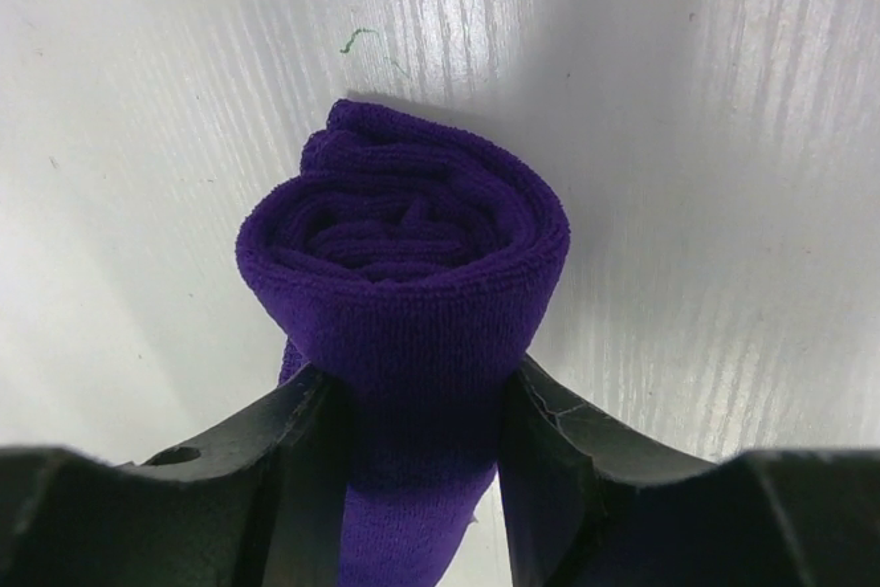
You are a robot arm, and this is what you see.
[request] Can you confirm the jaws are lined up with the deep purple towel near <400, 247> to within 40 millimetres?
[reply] yes
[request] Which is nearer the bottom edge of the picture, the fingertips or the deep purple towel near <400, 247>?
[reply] The fingertips are closer to the bottom edge than the deep purple towel near <400, 247>.
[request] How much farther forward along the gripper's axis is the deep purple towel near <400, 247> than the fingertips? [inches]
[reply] It's 0.3 inches.
